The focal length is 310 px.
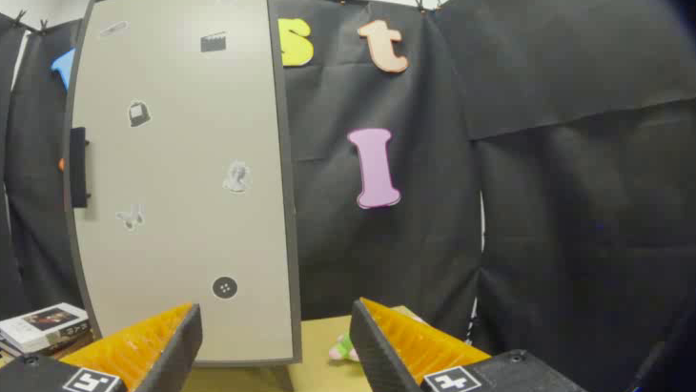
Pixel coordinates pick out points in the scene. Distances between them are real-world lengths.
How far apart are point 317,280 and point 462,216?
2.102 ft

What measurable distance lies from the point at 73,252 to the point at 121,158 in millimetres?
213

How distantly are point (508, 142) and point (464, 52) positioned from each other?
0.454 m

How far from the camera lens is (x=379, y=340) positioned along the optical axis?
113mm

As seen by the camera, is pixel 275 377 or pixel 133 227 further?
pixel 275 377

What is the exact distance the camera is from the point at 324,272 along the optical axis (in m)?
1.107

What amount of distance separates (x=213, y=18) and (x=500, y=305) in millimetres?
1369

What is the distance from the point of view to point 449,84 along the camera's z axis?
45.88 inches

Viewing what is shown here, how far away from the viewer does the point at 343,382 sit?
22.69 inches

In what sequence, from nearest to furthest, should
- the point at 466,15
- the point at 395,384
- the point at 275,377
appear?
the point at 395,384, the point at 275,377, the point at 466,15

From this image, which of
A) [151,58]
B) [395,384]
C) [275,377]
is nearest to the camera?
[395,384]

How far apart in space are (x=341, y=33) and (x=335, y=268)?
41.10 inches

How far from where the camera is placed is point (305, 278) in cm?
109.4

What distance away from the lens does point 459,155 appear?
1176 millimetres

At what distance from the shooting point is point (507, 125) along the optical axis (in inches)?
39.20

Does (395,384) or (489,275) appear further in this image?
(489,275)

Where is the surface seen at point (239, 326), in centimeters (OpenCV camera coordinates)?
(-16.6, 24.9, 44.1)

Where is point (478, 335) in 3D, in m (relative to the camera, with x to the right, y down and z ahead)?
(0.624, 0.685, 1.155)

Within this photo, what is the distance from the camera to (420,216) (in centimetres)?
116.3

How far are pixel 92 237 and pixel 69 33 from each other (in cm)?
119.6

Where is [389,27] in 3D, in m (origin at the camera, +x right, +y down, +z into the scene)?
(0.227, -0.807, 1.131)

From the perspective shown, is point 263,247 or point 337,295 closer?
point 263,247

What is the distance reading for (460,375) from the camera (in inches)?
3.05
